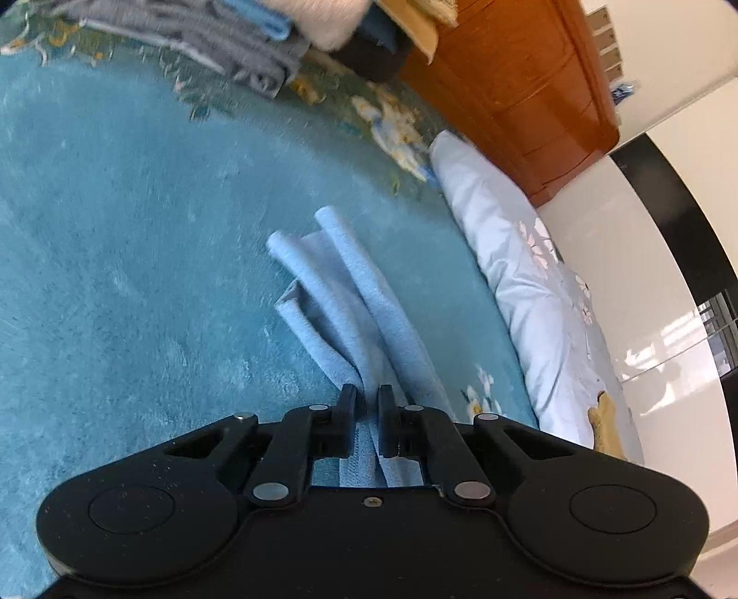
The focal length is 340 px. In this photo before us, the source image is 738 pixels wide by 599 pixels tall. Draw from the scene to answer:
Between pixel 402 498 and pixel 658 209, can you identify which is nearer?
pixel 402 498

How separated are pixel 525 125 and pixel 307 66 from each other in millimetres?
882

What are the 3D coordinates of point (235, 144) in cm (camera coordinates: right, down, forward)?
(-9.2, -10.8, 19.6)

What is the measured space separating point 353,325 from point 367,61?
0.503m

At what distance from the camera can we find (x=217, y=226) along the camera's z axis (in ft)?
0.522

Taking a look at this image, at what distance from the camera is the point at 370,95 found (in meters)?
0.479

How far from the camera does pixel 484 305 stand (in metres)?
0.394

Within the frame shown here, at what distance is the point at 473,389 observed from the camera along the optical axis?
289mm

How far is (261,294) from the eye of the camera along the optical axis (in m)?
0.164

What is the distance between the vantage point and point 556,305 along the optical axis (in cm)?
40.0

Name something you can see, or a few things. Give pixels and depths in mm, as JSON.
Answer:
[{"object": "pale pillow", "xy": [520, 276], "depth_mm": 399}]

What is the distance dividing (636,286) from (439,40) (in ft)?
4.618

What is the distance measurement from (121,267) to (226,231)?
63mm

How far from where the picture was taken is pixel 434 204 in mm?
433

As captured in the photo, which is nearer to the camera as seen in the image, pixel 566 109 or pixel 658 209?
pixel 566 109

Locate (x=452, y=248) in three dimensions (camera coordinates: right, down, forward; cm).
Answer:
(9.4, -7.2, 40.3)

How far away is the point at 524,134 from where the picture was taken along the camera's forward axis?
0.992m

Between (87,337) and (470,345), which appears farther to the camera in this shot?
(470,345)
